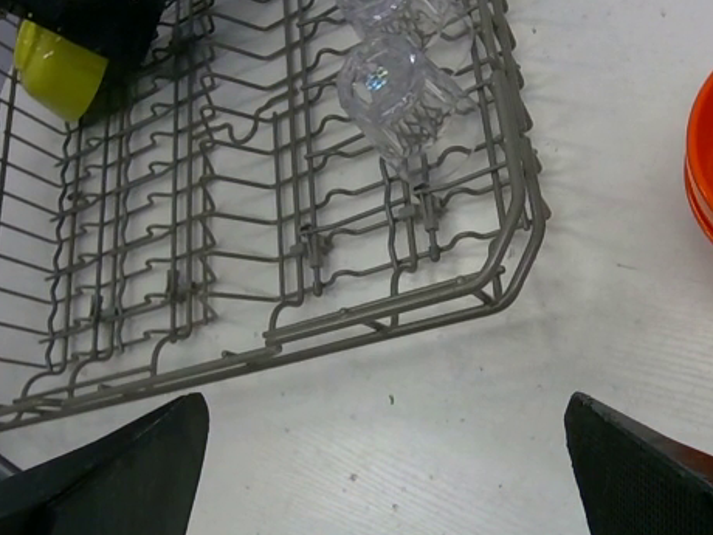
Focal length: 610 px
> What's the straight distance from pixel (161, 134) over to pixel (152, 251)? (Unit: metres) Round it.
Around 0.10 metres.
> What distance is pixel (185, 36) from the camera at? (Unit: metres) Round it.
Maybe 0.55 metres.
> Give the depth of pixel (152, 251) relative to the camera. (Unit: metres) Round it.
0.49 metres or so.
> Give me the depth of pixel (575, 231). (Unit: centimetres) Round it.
33 centimetres, roughly.
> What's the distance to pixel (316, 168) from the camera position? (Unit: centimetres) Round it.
Maybe 43 centimetres.
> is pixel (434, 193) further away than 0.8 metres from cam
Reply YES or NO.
NO.
